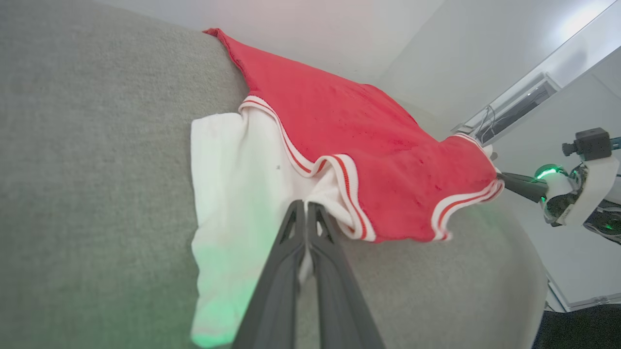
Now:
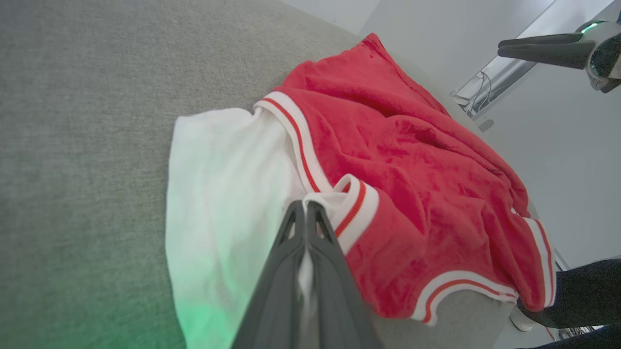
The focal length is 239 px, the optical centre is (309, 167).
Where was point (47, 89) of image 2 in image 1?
[194, 276]
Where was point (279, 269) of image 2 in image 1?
on the gripper
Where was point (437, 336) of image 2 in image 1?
out of view
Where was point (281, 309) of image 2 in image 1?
on the gripper
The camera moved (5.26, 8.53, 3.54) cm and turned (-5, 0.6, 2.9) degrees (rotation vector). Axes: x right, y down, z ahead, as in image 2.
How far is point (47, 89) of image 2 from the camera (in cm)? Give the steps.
In image 1: (194, 276)
Lens distortion: too large to triangulate
Depth by eye ≈ 9.7 cm
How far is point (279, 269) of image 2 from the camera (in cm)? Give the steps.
In image 1: it moves with the camera, so can't triangulate
Depth by eye ≈ 6.6 cm
